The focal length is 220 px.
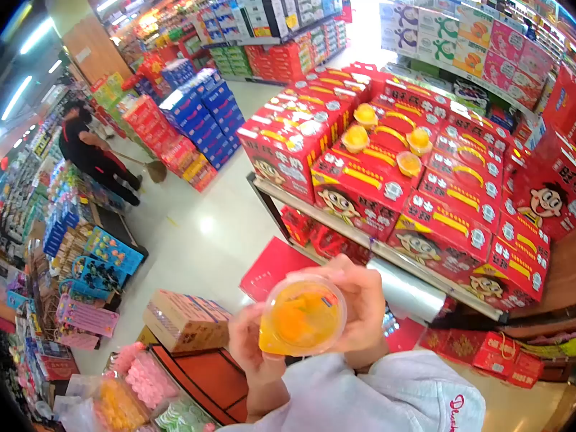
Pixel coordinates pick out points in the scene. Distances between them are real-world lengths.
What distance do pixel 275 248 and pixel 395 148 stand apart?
3.670ft

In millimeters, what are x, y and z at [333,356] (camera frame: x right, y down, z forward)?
(94, 302, 401)

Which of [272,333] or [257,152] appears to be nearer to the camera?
[272,333]

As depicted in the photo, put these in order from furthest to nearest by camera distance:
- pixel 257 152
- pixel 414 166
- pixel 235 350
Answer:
pixel 257 152
pixel 414 166
pixel 235 350

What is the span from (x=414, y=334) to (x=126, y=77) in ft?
12.664

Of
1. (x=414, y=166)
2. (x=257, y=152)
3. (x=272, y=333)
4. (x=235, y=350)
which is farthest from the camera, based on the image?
(x=257, y=152)

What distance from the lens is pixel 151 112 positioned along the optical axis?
146.5 centimetres

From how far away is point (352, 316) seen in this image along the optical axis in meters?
0.194

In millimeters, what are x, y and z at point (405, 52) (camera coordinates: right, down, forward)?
(946, -1338, 1252)

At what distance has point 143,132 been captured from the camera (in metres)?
1.484

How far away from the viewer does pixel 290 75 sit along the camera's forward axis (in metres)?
2.318

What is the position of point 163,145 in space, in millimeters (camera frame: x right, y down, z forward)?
(-1128, -628, 1708)

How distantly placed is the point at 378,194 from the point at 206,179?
71.97 inches

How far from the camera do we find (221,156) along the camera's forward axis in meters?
2.039

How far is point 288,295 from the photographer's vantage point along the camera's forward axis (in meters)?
0.173

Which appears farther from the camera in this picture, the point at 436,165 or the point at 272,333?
the point at 436,165

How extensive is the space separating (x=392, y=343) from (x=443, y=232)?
3.626 ft

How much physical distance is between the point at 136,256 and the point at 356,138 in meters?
1.984

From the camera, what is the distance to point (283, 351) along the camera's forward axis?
16.0 cm

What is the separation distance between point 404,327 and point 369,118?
125.3cm

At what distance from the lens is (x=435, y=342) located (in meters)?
0.932

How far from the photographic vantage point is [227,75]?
288.2cm
